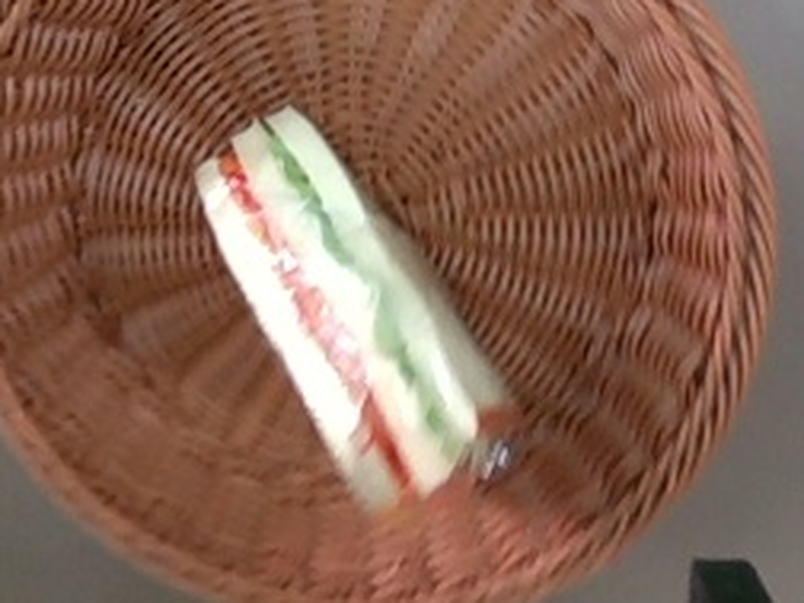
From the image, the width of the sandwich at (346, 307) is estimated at 6cm.
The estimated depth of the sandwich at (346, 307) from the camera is 40cm.
